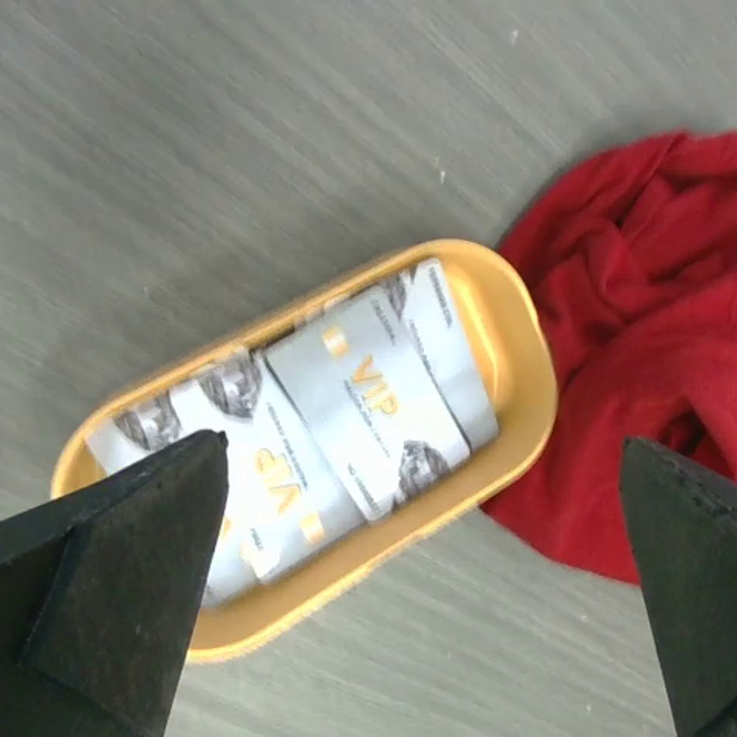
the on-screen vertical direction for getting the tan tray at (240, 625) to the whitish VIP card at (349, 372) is up
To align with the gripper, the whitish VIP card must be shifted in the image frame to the right.
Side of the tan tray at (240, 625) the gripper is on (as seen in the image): right
